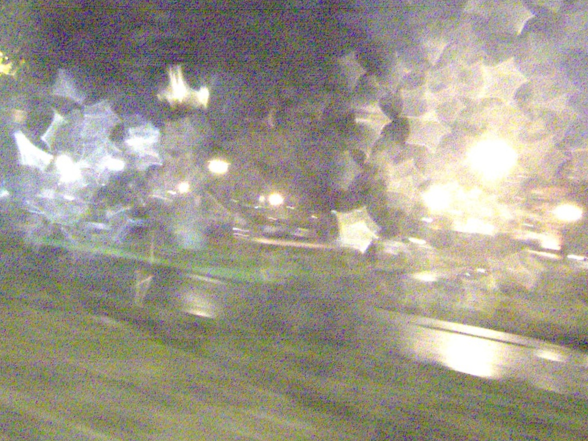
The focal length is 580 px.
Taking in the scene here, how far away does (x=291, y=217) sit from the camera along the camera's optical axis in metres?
26.8

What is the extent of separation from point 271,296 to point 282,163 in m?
16.3

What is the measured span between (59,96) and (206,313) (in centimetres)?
1831

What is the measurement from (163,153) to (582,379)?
67.5 feet

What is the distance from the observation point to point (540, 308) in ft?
48.0

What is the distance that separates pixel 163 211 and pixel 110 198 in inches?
108

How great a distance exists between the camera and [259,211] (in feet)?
81.3

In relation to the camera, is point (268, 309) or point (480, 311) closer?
point (268, 309)

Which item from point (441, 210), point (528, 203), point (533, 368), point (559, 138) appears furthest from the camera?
point (528, 203)

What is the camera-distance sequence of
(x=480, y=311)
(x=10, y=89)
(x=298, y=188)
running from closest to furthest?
(x=10, y=89) < (x=480, y=311) < (x=298, y=188)

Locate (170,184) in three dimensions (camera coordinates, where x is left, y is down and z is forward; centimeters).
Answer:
(565, -158, 2575)

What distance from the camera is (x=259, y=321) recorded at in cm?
837

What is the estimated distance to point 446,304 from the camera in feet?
41.9

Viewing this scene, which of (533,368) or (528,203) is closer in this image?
(533,368)

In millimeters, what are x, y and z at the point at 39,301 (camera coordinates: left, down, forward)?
(3331, 1020, 7187)

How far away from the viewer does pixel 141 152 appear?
24466 millimetres

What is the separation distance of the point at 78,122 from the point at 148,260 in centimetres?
1003

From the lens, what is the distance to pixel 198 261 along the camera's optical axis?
1392 cm

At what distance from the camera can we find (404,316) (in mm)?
10724

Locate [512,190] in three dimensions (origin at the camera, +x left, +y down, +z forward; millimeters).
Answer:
(-28174, -3819, 80288)

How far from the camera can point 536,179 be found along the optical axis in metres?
81.5

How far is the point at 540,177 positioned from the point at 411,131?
72.0ft

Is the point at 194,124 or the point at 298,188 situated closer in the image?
the point at 194,124
